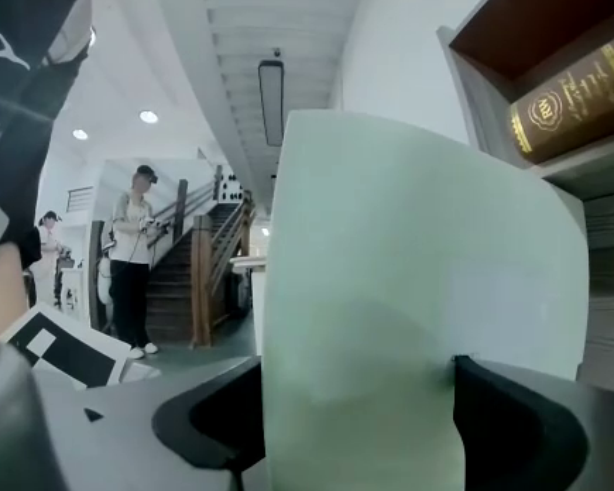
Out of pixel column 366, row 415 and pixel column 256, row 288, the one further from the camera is pixel column 256, row 288.
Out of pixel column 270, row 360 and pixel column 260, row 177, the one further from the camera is pixel column 260, row 177.
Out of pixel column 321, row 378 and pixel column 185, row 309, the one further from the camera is pixel column 185, row 309.
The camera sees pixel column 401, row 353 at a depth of 6.9 cm.
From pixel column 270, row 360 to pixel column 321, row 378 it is 1.9 cm.
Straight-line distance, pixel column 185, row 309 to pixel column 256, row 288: 202.9 cm.
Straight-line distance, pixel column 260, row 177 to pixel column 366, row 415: 435.1 cm.
